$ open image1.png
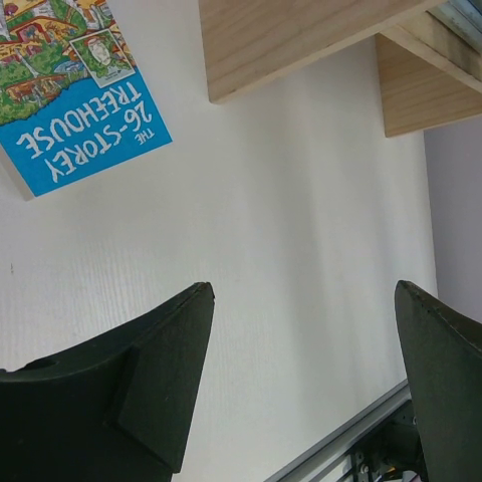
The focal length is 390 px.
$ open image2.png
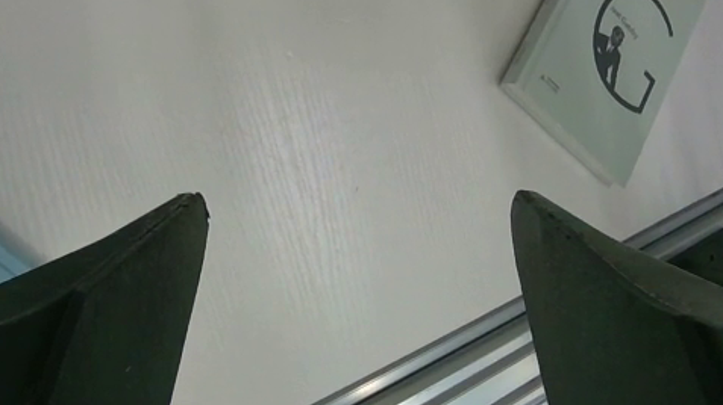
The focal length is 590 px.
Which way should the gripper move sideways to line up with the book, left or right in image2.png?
right

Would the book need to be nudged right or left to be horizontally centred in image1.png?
right

